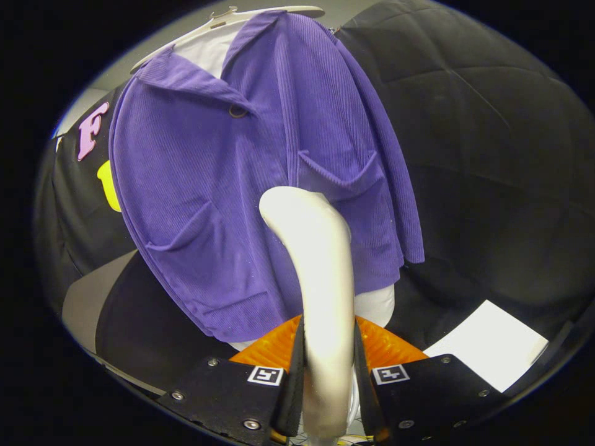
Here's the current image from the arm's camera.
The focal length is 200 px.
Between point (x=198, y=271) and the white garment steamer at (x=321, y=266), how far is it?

19.5 centimeters

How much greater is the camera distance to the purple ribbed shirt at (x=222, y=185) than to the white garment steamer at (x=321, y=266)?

9.4 centimeters

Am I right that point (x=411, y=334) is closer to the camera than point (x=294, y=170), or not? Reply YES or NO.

NO

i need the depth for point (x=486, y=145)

31.3 centimeters

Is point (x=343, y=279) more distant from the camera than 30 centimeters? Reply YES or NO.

NO

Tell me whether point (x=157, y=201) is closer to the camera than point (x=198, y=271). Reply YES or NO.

YES

